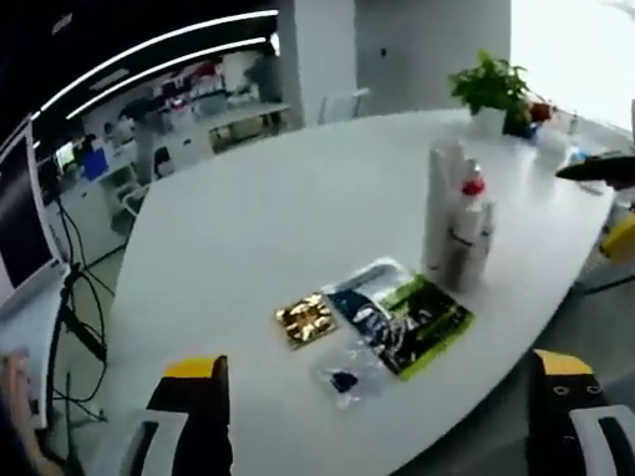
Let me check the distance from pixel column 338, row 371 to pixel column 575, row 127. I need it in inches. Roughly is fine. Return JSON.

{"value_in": 72}

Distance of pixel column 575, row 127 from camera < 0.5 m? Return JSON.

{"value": false}

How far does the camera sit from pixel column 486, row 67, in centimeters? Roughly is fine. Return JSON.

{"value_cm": 74}

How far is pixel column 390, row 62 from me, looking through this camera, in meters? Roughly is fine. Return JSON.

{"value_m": 2.49}

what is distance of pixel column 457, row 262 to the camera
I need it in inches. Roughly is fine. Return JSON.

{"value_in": 11}

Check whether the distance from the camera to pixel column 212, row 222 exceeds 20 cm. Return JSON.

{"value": true}

